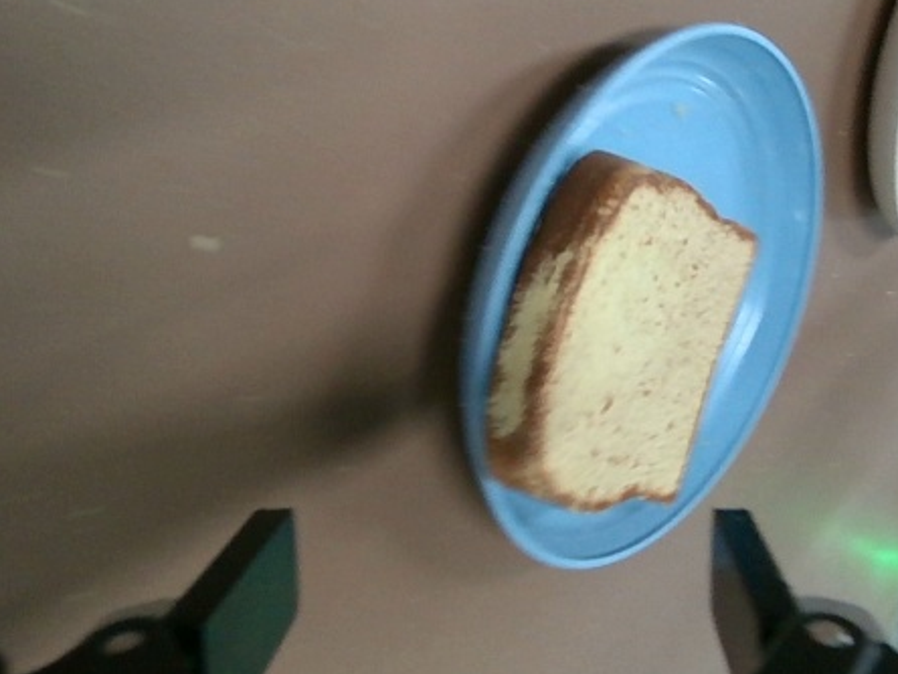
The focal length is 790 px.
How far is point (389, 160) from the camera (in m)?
0.204
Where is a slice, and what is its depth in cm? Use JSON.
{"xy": [632, 282], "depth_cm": 22.9}
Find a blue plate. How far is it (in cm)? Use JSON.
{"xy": [706, 106], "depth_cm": 29.2}
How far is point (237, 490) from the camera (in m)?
0.196
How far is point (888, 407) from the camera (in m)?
0.605
